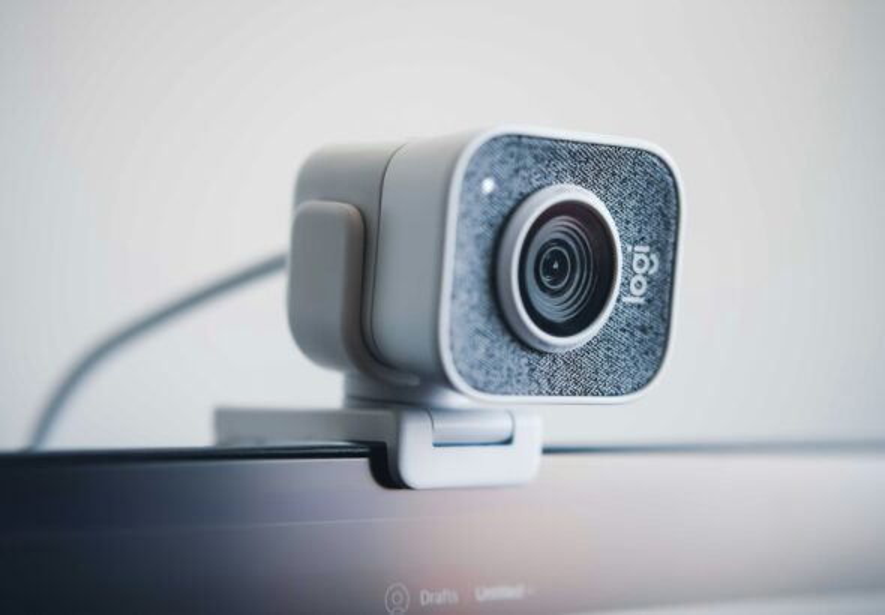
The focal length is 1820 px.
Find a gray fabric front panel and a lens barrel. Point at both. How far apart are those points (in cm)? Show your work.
Gray fabric front panel: pixel (627, 321), depth ≈ 33.6 cm
Lens barrel: pixel (558, 267), depth ≈ 32.9 cm
Difference across the image ≈ 1.6 cm
Depth difference = 33.6 - 32.9 = 0.7 cm
Straight-line distance = √(difference across the image² + depth difference²) = √(1.6² + 0.7²) = 1.7 cm
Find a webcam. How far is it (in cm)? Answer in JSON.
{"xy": [477, 294], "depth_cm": 31.5}
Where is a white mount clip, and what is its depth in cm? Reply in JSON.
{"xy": [408, 441], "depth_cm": 33.3}
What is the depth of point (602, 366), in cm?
33.4
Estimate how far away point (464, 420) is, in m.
0.340
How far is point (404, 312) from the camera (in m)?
0.320
